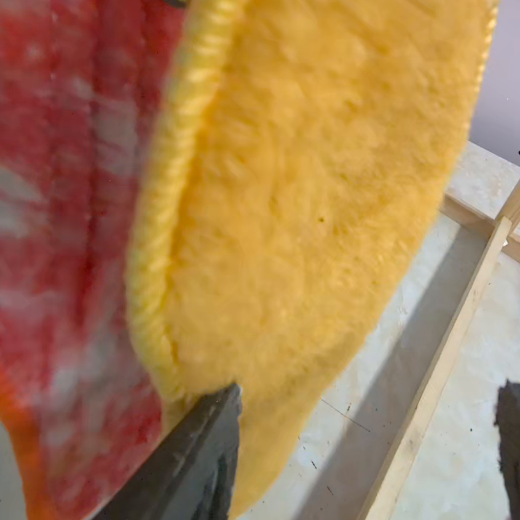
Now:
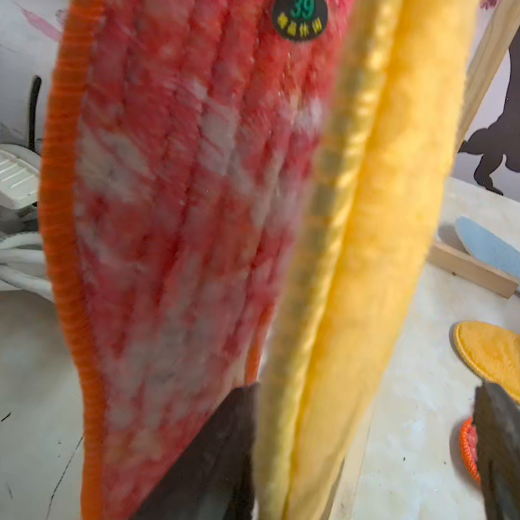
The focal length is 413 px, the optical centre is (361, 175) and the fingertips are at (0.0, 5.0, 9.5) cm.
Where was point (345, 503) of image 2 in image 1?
[414, 441]
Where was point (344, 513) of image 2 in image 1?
[411, 448]
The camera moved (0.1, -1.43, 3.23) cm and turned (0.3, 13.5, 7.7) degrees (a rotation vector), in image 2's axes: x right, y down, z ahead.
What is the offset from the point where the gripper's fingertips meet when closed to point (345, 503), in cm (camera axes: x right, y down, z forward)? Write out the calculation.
Same point in image 1: (414, 441)
Lens distortion: small
With the camera's turn undone = (414, 441) rotated by (-0.3, -13.5, -7.7) degrees = (352, 438)
Parallax in y = 438 - 503 = -65 px
Pixels from centre = 438 - 175 = 263 px
Depth = (focal length * move down - pixels from centre * move ahead) / parallax = (413 * (-1.43) - 263 * 3.23) / (-65) = (-590.59 - 849.49) / (-65) = -1440.08 / (-65) = 22.2 cm
Right of the camera ~ -0.8 cm
Down from the camera ~ 16.5 cm
From the fingertips = (right, down, depth) - fingertips = (-0.8, 16.5, 22.2) - (0.0, 5.0, 9.5) = (-0.8, 11.5, 12.7) cm
Between the fingers? no
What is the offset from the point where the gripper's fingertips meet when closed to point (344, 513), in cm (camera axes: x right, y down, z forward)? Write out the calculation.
Same point in image 1: (411, 448)
Lens distortion: small
With the camera's turn undone = (411, 448) rotated by (-0.3, -13.5, -7.7) degrees = (350, 446)
Parallax in y = 446 - 513 = -67 px
Pixels from centre = 446 - 175 = 271 px
Depth = (focal length * move down - pixels from centre * move ahead) / parallax = (413 * (-1.43) - 271 * 3.23) / (-67) = (-590.59 - 875.33) / (-67) = -1465.92 / (-67) = 21.9 cm
Right of the camera ~ -0.9 cm
Down from the camera ~ 16.8 cm
From the fingertips = (right, down, depth) - fingertips = (-0.9, 16.8, 21.9) - (0.0, 5.0, 9.5) = (-0.9, 11.8, 12.4) cm
Between the fingers? no
